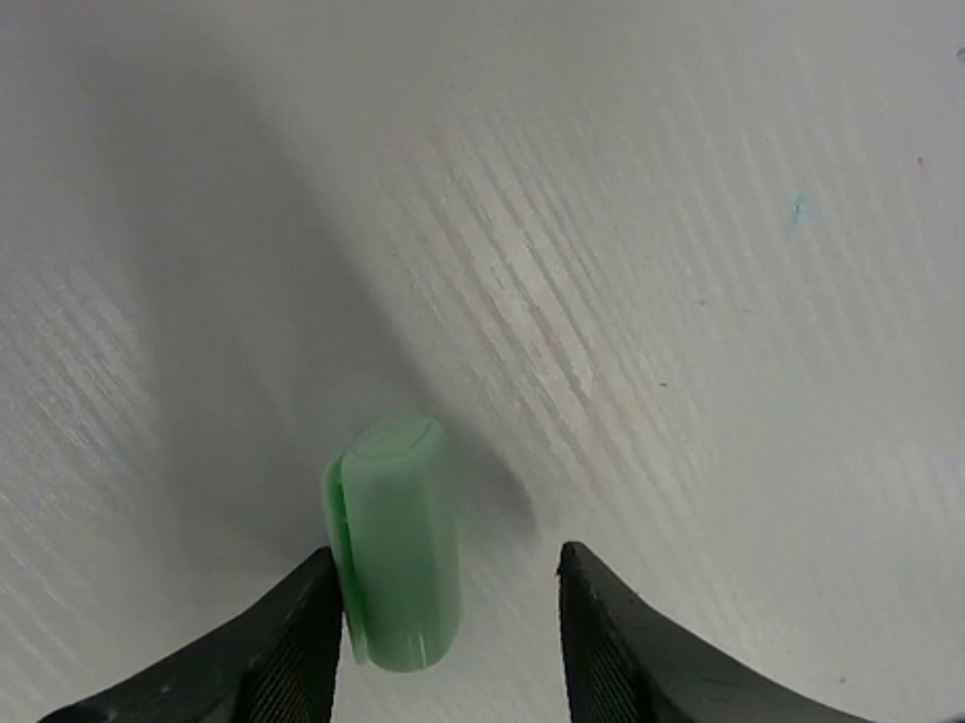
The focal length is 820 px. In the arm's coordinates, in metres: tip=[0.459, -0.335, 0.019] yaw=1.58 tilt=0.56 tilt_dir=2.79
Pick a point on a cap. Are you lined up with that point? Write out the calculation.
Cap: pixel (394, 544)
Going straight down, the gripper lands at: (444, 561)
Offset right in the picture ~ -0.010 m
Offset up in the picture ~ 0.009 m
Picture right, in the arm's axes = (cos(yaw), sin(yaw)) = (cos(1.58), sin(1.58)) = (-0.009, 1.000)
Picture up, in the arm's axes = (-sin(yaw), cos(yaw)) = (-1.000, -0.009)
Move = offset right * picture right + offset up * picture up = -0.010 * (-0.009, 1.000) + 0.009 * (-1.000, -0.009) = (-0.009, -0.010) m
Goal = tip + move = (0.459, -0.335) + (-0.009, -0.010) = (0.450, -0.345) m
Length of the move = sqrt((-0.009)**2 + (-0.010)**2) = 0.013 m
Lined up (within 0.02 m)? 0.013 < 0.02, so yes
